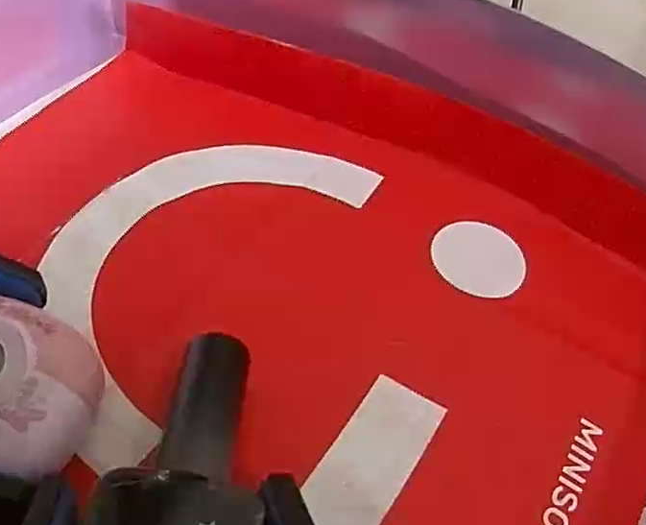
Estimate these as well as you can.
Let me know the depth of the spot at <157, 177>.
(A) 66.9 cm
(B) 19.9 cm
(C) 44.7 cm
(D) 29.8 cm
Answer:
(B)
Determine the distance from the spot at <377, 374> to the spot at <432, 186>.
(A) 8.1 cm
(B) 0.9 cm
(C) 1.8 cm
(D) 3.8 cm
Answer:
(A)
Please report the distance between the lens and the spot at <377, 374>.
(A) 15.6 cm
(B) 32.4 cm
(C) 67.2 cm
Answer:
(A)
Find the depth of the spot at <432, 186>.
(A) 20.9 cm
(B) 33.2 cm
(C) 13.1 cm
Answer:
(A)
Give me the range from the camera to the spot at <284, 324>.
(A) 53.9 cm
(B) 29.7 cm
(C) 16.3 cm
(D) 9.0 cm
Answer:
(C)
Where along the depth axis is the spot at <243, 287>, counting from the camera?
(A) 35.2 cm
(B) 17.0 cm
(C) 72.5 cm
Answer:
(B)
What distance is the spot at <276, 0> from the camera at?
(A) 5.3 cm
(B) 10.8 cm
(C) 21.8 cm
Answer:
(C)
